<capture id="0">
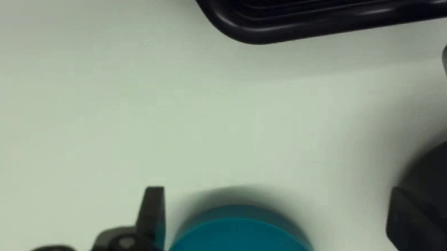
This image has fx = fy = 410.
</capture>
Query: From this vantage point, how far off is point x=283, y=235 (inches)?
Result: 11.7 inches.
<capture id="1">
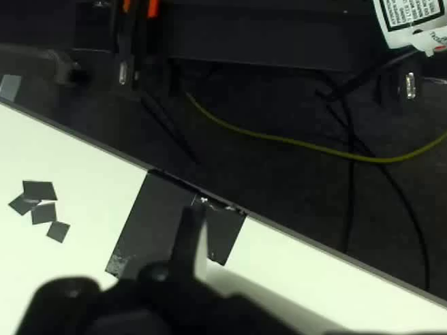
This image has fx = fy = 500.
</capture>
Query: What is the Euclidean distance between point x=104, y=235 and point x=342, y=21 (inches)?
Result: 11.6 inches.
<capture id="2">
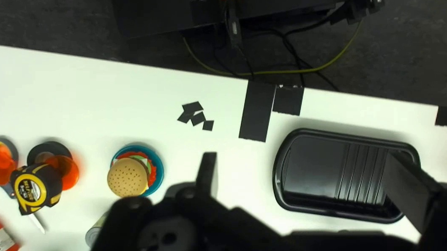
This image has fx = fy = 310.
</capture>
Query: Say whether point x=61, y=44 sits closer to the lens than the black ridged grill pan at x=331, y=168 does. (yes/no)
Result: No.
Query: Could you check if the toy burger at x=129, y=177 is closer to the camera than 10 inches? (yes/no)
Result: No.
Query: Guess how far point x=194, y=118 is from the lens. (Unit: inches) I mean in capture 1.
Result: 52.4 inches.
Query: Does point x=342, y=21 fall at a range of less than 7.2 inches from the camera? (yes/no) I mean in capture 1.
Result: No.
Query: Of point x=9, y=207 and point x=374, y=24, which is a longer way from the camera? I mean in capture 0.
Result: Point x=9, y=207.
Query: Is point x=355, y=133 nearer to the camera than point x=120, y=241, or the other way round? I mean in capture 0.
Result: Point x=120, y=241.
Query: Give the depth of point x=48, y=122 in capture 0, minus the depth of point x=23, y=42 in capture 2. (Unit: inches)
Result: -43.2 inches.
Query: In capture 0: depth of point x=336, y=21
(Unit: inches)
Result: 8.9 inches.
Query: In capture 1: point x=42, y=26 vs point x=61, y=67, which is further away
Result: Point x=61, y=67.
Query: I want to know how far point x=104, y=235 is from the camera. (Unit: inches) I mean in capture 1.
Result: 19.1 inches.
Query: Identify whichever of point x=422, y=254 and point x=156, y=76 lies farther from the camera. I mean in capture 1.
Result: Point x=422, y=254.
